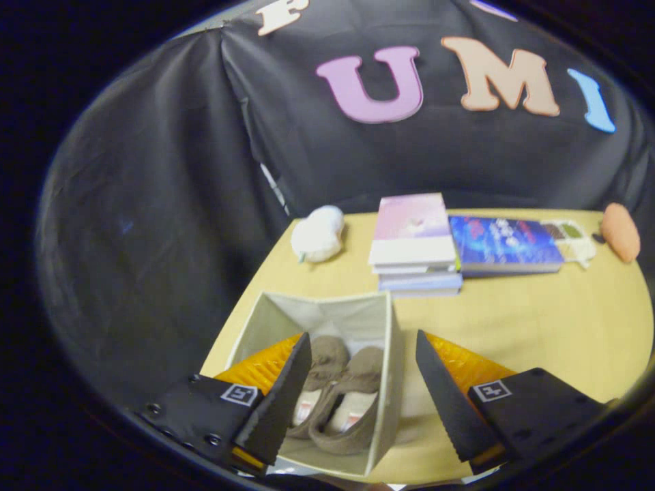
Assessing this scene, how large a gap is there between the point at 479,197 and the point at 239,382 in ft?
2.733

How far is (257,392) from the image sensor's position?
0.224 feet

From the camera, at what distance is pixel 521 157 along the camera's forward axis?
1.522ft

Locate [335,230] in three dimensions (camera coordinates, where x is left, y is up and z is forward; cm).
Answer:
(-1.8, 4.0, 52.6)

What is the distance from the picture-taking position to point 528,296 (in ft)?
0.938

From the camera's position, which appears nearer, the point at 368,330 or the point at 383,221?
the point at 368,330

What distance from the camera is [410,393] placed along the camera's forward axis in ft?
0.830

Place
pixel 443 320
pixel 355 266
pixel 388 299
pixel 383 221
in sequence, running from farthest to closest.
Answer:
pixel 355 266 > pixel 383 221 > pixel 443 320 > pixel 388 299

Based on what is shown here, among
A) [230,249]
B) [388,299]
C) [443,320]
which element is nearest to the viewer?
[388,299]

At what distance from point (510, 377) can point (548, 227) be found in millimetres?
620

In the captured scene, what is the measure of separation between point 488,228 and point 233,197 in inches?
28.91

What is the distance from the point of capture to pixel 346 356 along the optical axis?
30.6 centimetres

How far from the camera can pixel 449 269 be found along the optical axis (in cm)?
34.3

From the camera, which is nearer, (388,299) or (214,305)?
(388,299)

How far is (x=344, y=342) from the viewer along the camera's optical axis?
328mm

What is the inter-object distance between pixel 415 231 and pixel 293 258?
0.350 m

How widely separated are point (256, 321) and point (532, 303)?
47.3 cm

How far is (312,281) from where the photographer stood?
1.734ft

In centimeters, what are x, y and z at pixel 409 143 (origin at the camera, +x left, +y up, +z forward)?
(-24.2, 37.4, 60.3)

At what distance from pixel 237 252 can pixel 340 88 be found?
683 millimetres

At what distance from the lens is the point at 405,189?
71.6 centimetres

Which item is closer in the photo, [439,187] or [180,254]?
[180,254]

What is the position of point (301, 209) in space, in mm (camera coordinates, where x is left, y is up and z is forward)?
(108, 166, 883)
